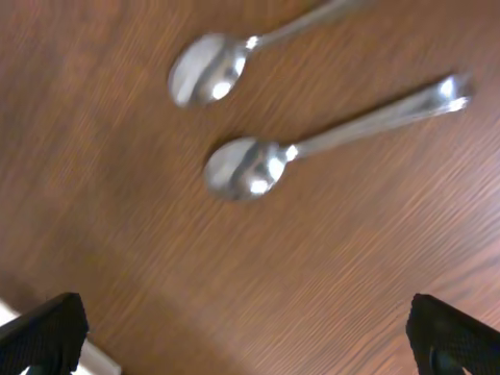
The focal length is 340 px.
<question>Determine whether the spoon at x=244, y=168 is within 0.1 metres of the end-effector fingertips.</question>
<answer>no</answer>
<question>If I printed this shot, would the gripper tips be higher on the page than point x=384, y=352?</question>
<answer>yes</answer>
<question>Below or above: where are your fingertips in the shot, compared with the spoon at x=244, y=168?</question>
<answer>below</answer>
